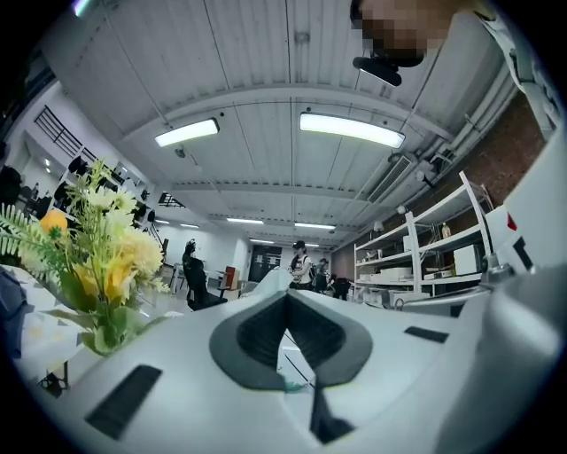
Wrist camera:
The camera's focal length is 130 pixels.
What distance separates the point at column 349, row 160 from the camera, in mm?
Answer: ~1984 mm
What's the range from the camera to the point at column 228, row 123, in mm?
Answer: ~1562 mm
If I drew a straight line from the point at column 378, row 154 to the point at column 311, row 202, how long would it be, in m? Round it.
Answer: ~1.94 m
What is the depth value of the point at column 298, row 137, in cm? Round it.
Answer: ~175 cm
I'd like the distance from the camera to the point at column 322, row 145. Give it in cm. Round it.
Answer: ~183 cm
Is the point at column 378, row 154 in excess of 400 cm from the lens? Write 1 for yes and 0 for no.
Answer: 0
